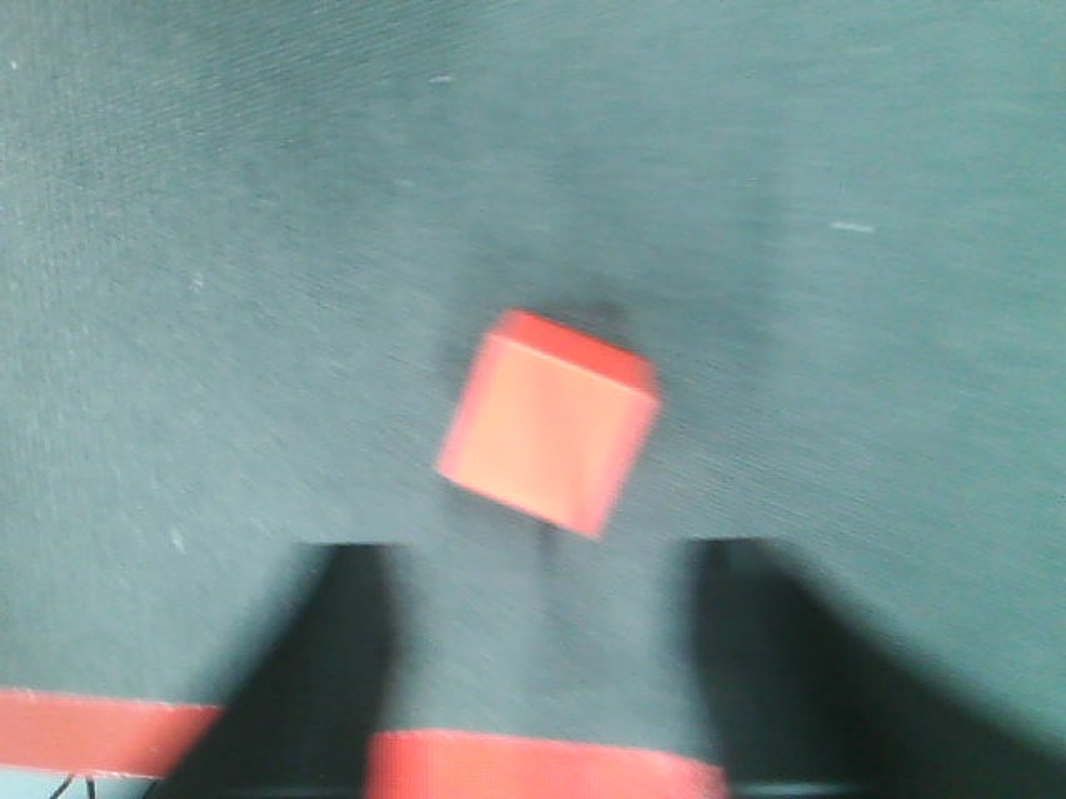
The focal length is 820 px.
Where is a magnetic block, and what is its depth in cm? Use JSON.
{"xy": [557, 411], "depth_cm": 17.8}
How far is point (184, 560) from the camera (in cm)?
23.2
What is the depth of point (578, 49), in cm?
18.7
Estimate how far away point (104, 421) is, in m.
0.22
